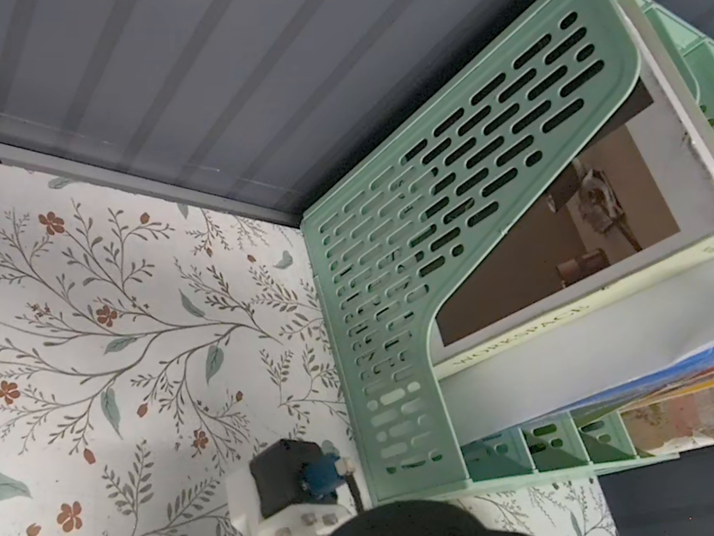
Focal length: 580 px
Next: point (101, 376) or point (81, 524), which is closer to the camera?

point (81, 524)

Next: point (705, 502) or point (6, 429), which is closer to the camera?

point (6, 429)

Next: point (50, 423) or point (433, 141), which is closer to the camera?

point (50, 423)

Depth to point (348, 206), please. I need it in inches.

20.6

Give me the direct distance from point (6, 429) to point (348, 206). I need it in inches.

13.0

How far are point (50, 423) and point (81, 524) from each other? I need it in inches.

2.4

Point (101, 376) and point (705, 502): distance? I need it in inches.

25.1

